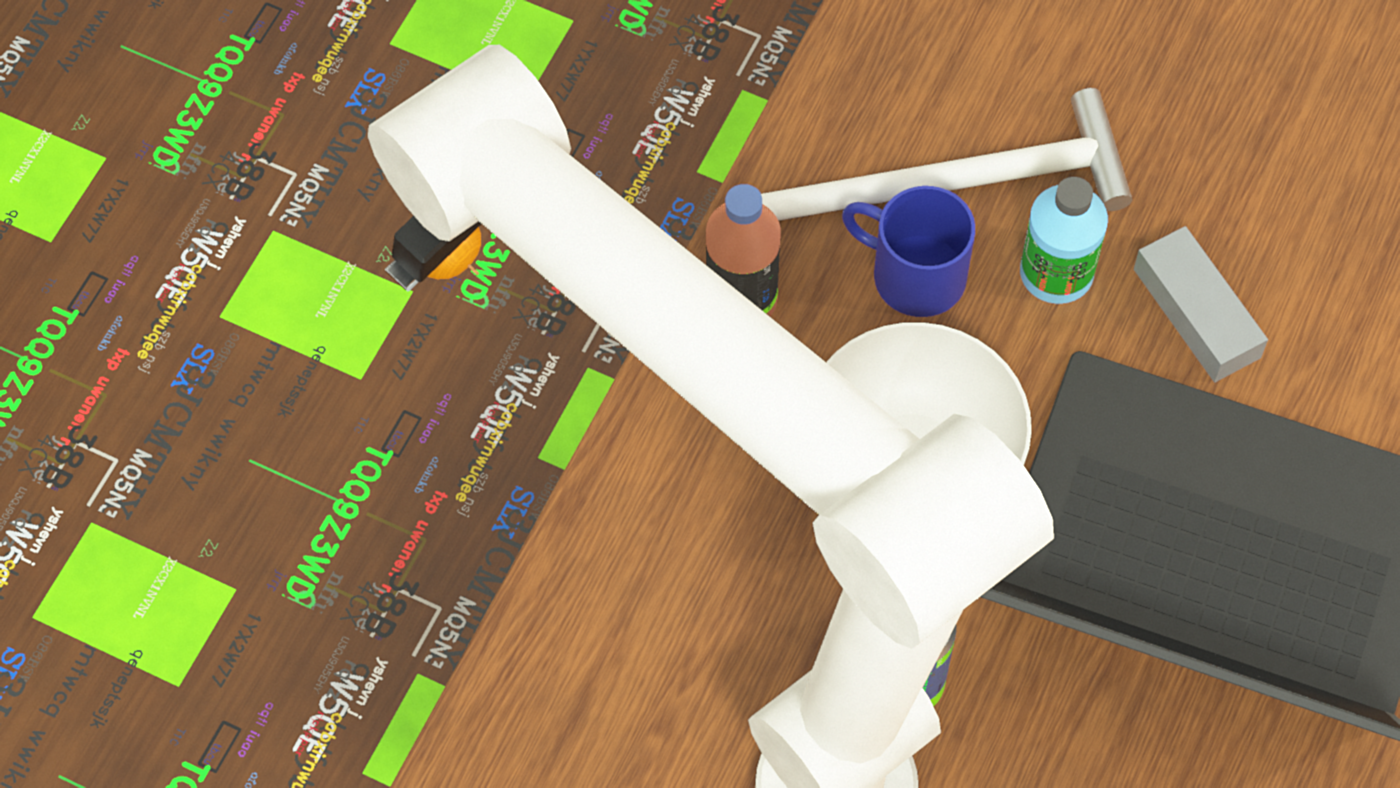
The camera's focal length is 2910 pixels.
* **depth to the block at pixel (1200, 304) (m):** 2.45
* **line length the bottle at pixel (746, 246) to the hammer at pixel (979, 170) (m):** 0.27
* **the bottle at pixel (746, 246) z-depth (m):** 2.37
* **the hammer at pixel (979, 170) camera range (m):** 2.52
